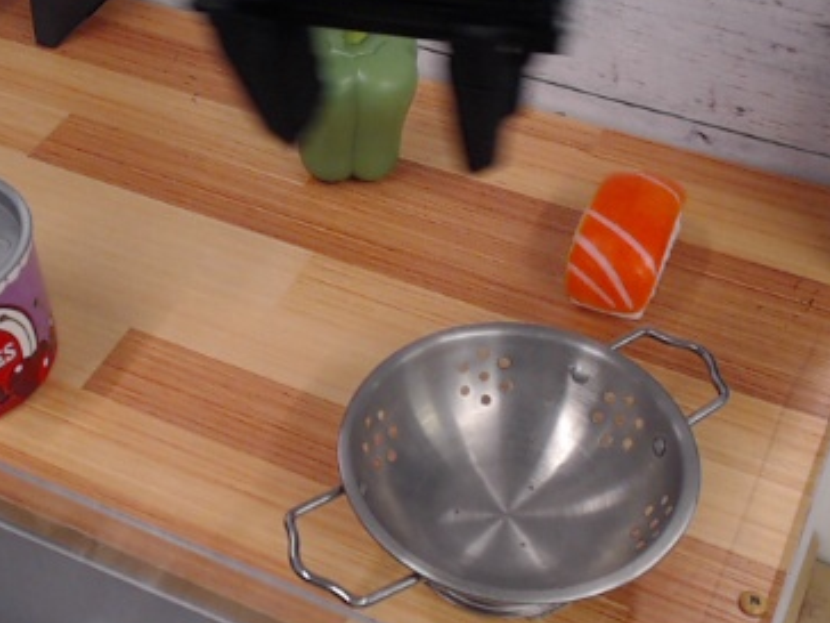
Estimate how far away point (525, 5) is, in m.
0.327
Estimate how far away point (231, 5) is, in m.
0.348
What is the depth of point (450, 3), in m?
0.334
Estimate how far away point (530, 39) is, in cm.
33.1
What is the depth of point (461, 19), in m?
0.324
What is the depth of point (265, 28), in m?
0.360
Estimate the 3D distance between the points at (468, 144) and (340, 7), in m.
0.048
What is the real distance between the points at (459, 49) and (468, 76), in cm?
0.9
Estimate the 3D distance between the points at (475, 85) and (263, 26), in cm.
6.0
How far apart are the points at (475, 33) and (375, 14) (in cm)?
3.1
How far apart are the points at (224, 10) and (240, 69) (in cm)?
2.0
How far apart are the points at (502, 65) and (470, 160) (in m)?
0.036
